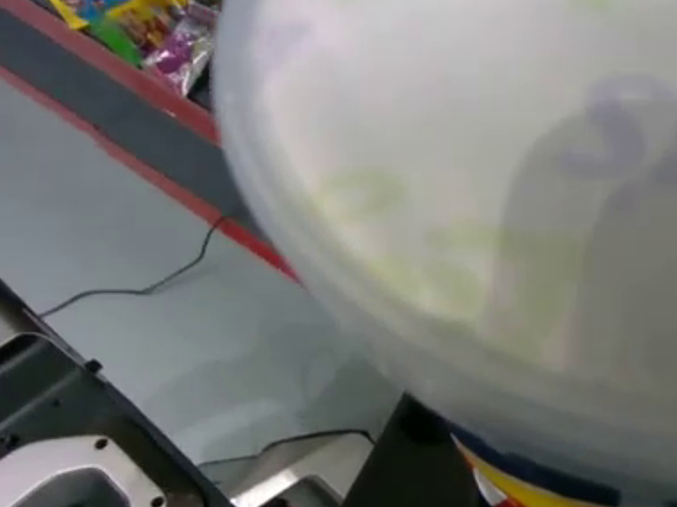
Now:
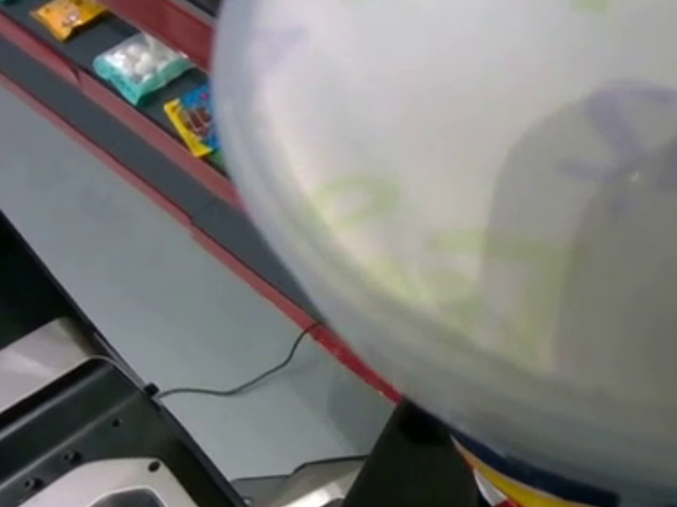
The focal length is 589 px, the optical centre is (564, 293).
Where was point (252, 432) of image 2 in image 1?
[165, 325]
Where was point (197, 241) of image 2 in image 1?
[104, 152]
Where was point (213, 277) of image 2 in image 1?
[122, 186]
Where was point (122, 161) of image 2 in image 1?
[20, 74]
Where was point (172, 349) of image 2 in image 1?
[83, 253]
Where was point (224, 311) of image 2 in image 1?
[134, 216]
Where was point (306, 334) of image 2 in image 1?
[215, 229]
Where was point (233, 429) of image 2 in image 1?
[146, 323]
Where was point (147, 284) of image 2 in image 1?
[55, 194]
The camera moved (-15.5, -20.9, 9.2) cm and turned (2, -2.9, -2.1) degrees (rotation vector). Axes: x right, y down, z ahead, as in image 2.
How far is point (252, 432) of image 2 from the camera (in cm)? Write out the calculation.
Match in image 1: (165, 325)
Lens distortion: small
With the camera's turn undone = (165, 325) rotated by (-2, 2.9, 2.1) degrees = (205, 331)
Disparity in y = 331 - 432 = -101 px
Pixels from centre = 331 - 293 = 38 px
Depth = (focal length * move down - pixels from centre * move ahead) / disparity = (589 * (-20.9) - 38 * 9.2) / (-101) = (-12310.1 - 349.6) / (-101) = -12659.7 / (-101) = 125.3 cm
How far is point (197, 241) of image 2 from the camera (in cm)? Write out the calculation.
Match in image 1: (104, 152)
Lens distortion: small
With the camera's turn undone = (104, 152) rotated by (-2, 2.9, 2.1) degrees = (158, 163)
Disparity in y = 163 - 241 = -78 px
Pixels from centre = 163 - 293 = -130 px
Depth = (focal length * move down - pixels from centre * move ahead) / disparity = (589 * (-20.9) - (-130) * 9.2) / (-78) = (-12310.1 - (-1196)) / (-78) = -11114.1 / (-78) = 142.5 cm
